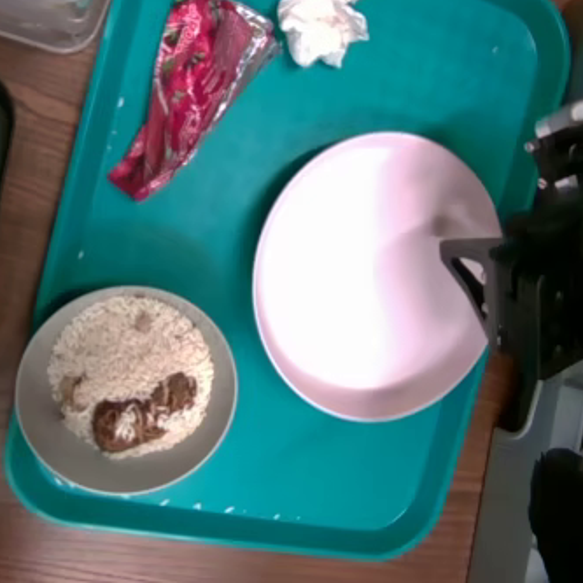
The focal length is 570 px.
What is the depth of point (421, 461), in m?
0.419
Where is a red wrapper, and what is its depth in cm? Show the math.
Pixel: (219, 46)
Edges: (109, 178), (239, 4)
Apparent span = √((239 − 109)² + (178 − 4)²) = 217 px
Real span ≈ 12.5 cm
Distance from the camera = focal length × real span / apparent span = 570 × 12.5 / 217 = 32.8 cm
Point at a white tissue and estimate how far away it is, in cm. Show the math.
Pixel: (321, 21)
Edges: (279, 21), (365, 21)
Apparent span = 365 − 279 = 86 px
Real span ≈ 5.1 cm
Distance from the camera = focal length × real span / apparent span = 570 × 5.1 / 86 = 33.8 cm
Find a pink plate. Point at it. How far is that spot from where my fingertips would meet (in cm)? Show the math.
Where the fingertips would meet: pixel (257, 470), depth ≈ 9.5 cm
Pink plate: pixel (368, 323), depth ≈ 39.1 cm
Forward = object depth − fingertip depth = 39.1 − 9.5 = 29.6 cm
Right of the fingertips ≈ 7.3 cm
Down from the fingertips ≈ 0.3 cm
Total distance = √(forward² + right² + down²) = √(29.6² + 7.3² + 0.3²) = 30.5 cm
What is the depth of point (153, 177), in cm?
33.2
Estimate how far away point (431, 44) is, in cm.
38.3
